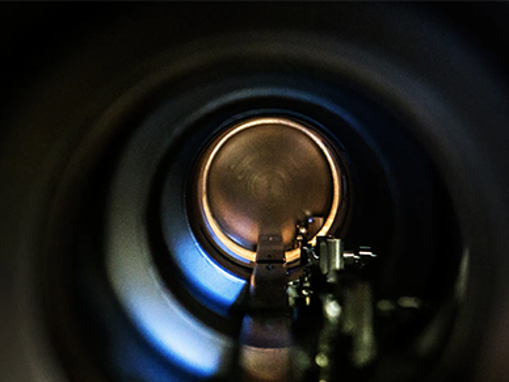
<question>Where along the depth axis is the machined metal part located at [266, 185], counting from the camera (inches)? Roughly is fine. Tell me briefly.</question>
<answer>Roughly 13in.</answer>
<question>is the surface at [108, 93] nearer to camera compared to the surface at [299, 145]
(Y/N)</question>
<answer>Y.</answer>
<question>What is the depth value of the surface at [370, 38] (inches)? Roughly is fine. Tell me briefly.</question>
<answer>It's about 6in away.</answer>
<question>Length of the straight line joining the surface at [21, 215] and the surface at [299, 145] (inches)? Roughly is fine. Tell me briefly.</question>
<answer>Best guess: 7in.</answer>
